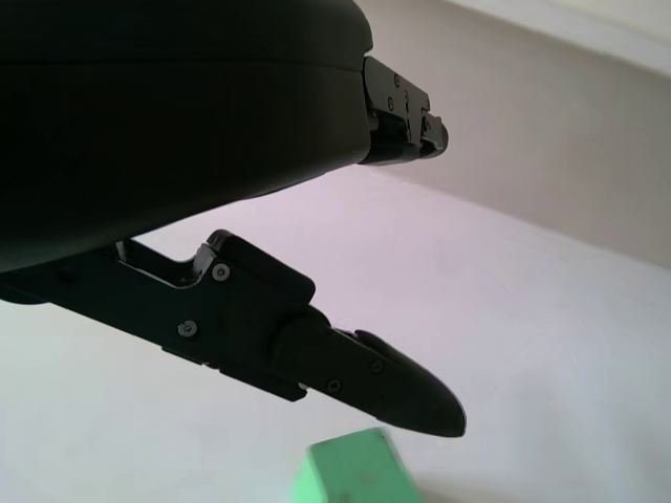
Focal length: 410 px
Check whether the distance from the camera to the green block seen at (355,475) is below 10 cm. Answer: nope
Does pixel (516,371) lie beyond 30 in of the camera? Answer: nope
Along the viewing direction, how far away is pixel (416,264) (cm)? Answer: 39.5 cm, roughly.
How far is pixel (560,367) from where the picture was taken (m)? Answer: Pixel (560,367) sits about 0.345 m away.
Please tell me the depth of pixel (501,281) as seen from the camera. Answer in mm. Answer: It's about 401 mm away.
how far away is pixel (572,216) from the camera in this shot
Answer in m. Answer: Somewhere near 0.480 m.
